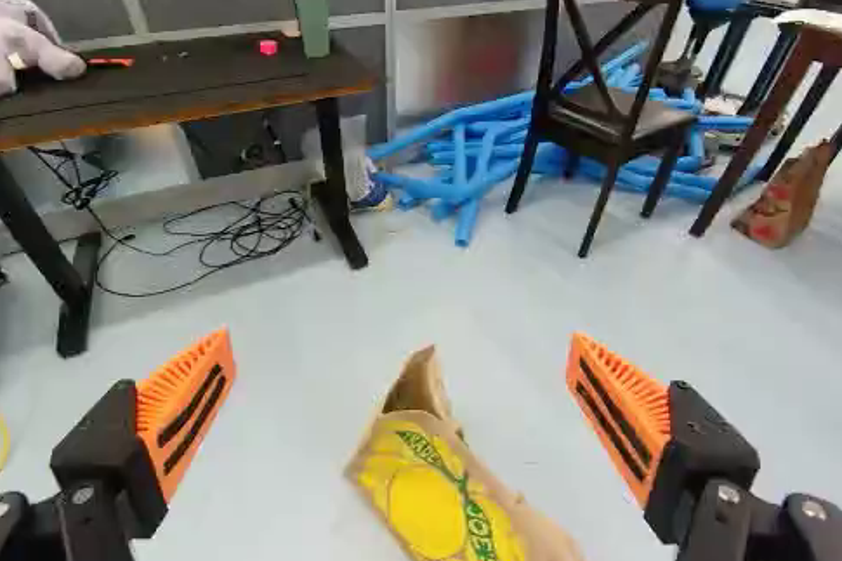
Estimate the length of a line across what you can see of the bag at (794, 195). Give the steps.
Physical span ~ 43.0 cm
Endpoints: (755, 241), (832, 152)
Span in pixels = sqrt((832 - 755)**2 + (241 - 152)**2) = 118 px
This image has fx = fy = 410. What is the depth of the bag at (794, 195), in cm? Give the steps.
Distance from the camera = focal length * physical span / span in pixels = 410 * 43.0 / 118 = 149.4 cm
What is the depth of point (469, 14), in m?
1.78
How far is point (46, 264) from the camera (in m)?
1.18
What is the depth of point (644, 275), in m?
1.45
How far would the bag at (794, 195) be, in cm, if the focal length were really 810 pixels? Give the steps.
Distance from the camera = focal length * physical span / span in pixels = 810 * 43.0 / 118 = 295.2 cm
